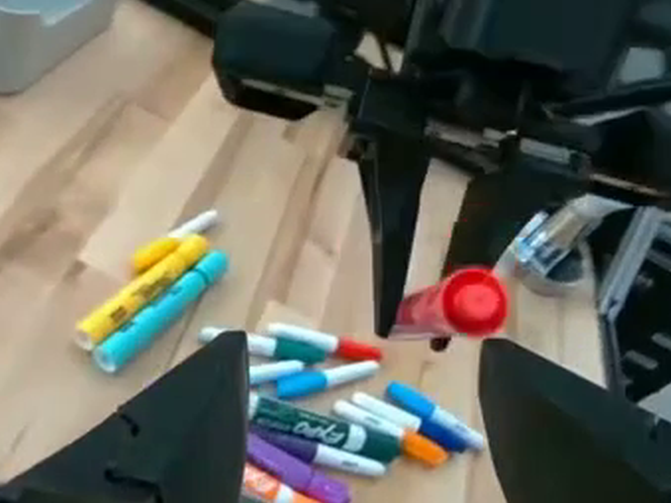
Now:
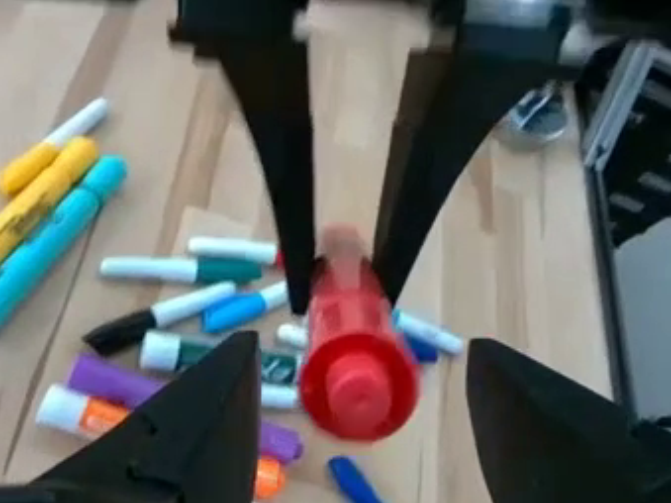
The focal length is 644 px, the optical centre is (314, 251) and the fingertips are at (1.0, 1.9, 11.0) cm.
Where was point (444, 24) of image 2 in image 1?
[501, 160]
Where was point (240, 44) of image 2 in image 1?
[395, 139]
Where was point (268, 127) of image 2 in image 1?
[395, 198]
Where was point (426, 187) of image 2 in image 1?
[486, 247]
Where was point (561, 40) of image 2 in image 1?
[576, 170]
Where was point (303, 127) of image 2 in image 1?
[414, 206]
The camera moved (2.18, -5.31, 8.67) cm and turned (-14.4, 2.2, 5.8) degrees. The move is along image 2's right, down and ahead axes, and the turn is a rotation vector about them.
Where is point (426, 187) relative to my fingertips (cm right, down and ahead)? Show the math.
Match in image 1: (486, 247)
Lens distortion: small
Corrected for the turn = (486, 247) rotated by (14.4, -2.2, -5.8) degrees = (456, 66)
Disparity in y = 66 - 187 = -121 px
Pixels from centre = 66 - 251 = -185 px
Depth = (focal length * move down - pixels from centre * move ahead) / disparity = (644 * (-5.31) - (-185) * 8.67) / (-121) = (-3419.64 - (-1603.95)) / (-121) = -1815.69 / (-121) = 15.0 cm
Right of the camera = (x - centre x) * depth / focal length = (426 - 314) * 15.0 / 644 = 2.6 cm
Down from the camera = (y - centre y) * depth / focal length = (187 - 251) * 15.0 / 644 = -1.5 cm
Offset = (right, down, depth) - fingertips = (2.6, -1.5, 15.0) - (1.0, 1.9, 11.0) = (1.6, -3.4, 4.0) cm
Between the fingers? no
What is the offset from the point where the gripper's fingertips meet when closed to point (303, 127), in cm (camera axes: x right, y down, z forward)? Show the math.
Match in image 1: (414, 206)
Lens distortion: small
Corrected for the turn = (414, 206) rotated by (14.4, -2.2, -5.8) degrees = (380, 28)
Disparity in y = 28 - 127 = -99 px
Pixels from centre = 28 - 251 = -223 px
Depth = (focal length * move down - pixels from centre * move ahead) / disparity = (644 * (-5.31) - (-223) * 8.67) / (-99) = (-3419.64 - (-1933.41)) / (-99) = -1486.23 / (-99) = 15.0 cm
Right of the camera = (x - centre x) * depth / focal length = (303 - 314) * 15.0 / 644 = -0.3 cm
Down from the camera = (y - centre y) * depth / focal length = (127 - 251) * 15.0 / 644 = -2.9 cm
Offset = (right, down, depth) - fingertips = (-0.3, -2.9, 15.0) - (1.0, 1.9, 11.0) = (-1.3, -4.8, 4.0) cm
Between the fingers? no
